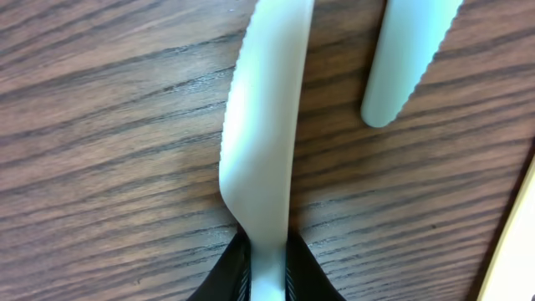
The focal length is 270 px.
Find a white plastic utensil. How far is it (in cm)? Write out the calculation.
Position in the image: (262, 104)
Opposite edges: (221, 144), (293, 151)
Span in the image = √((293 - 221)² + (151 - 144)²) = 72 px
Actual span ≈ 2.2 cm
Distance from the camera = focal length × actual span / span in the image = 270 × 2.2 / 72 = 8.2 cm
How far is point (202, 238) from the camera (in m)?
0.095
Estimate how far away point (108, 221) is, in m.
0.093
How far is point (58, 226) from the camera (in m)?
0.094
